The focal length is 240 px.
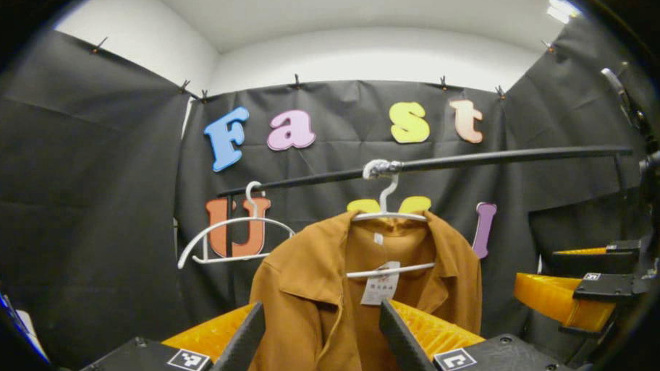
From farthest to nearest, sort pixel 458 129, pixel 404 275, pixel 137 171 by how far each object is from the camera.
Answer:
pixel 458 129 → pixel 137 171 → pixel 404 275

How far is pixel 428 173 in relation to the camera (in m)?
0.87

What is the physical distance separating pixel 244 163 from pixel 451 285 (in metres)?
0.89

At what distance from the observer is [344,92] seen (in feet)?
3.29

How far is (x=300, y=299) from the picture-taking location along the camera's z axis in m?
0.25

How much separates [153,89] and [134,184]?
0.53 metres

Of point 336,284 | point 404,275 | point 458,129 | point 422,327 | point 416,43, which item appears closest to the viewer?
point 422,327

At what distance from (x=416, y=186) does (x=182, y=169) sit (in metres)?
1.03

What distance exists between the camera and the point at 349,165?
2.952 feet

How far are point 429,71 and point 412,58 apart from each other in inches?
8.19

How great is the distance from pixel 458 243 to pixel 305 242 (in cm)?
23.8

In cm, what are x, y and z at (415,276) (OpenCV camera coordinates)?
(13.9, 16.3, 32.6)

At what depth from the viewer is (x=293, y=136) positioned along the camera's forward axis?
3.133ft

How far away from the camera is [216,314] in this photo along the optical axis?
773 mm

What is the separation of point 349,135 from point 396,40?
5.144 feet

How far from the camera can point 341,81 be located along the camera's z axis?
1.03 meters

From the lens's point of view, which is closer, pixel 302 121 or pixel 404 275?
pixel 404 275

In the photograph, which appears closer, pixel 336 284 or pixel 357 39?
pixel 336 284

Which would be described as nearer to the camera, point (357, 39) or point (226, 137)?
point (226, 137)

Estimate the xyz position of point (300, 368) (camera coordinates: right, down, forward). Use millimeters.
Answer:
(-38, 277, 215)

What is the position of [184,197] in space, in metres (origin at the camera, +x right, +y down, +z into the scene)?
(-0.650, 0.050, 0.892)

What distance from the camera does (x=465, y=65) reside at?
1430 mm

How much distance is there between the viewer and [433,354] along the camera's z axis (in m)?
0.07
